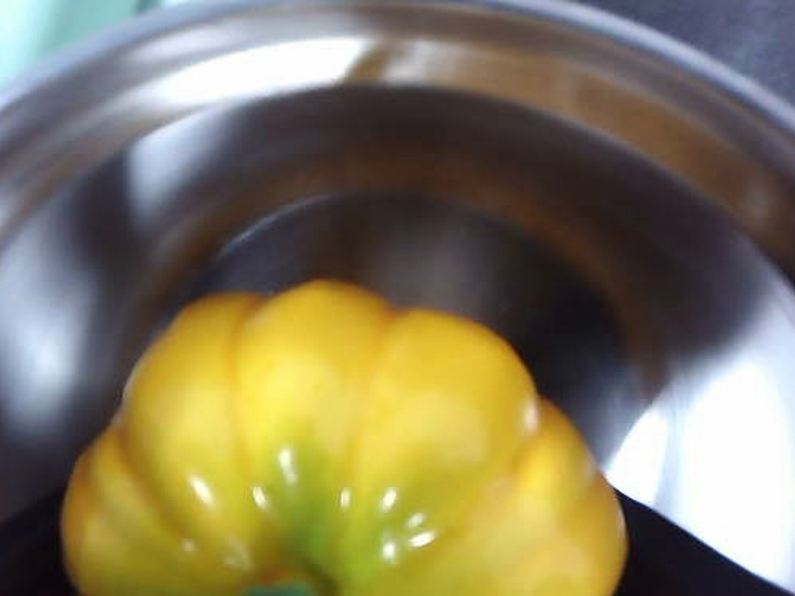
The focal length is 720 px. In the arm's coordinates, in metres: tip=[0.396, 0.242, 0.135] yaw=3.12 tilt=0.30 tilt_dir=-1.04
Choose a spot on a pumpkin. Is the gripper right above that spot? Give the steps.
Pumpkin: pixel (343, 481)
Going straight down, the gripper lands at: (337, 491)
Gap right in the image ≈ 0.007 m
Gap up in the image ≈ 0.016 m
Image right, in the arm's axes = (cos(yaw), sin(yaw)) = (cos(3.12), sin(3.12)) = (-1.000, 0.022)
Image up, in the arm's axes = (-sin(yaw), cos(yaw)) = (-0.022, -1.000)
Move = gap right * image right + gap up * image up = 0.007 * (-1.000, 0.022) + 0.016 * (-0.022, -1.000) = (-0.007, -0.016) m
Target = tip + move = (0.396, 0.242) + (-0.007, -0.016) = (0.389, 0.226) m
Distance to move = sqrt((-0.007)^2 + (-0.016)^2) = 0.017 m
Lined up (within 0.02 m)? 0.017 < 0.02, so yes
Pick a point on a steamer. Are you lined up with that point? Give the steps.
Steamer: pixel (335, 130)
Going straight down, the gripper lands at: (337, 491)
Gap right in the image ≈ -0.002 m
Gap up in the image ≈ 0.062 m
Image right, in the arm's axes = (cos(yaw), sin(yaw)) = (cos(3.12), sin(3.12)) = (-1.000, 0.022)
Image up, in the arm's axes = (-sin(yaw), cos(yaw)) = (-0.022, -1.000)
Move = gap right * image right + gap up * image up = -0.002 * (-1.000, 0.022) + 0.062 * (-0.022, -1.000) = (0.001, -0.062) m
Target = tip + move = (0.396, 0.242) + (0.001, -0.062) = (0.397, 0.180) m
Distance to move = sqrt(0.001^2 + (-0.062)^2) = 0.062 m
Lined up (within 0.02 m)? 0.062 >= 0.02, so no
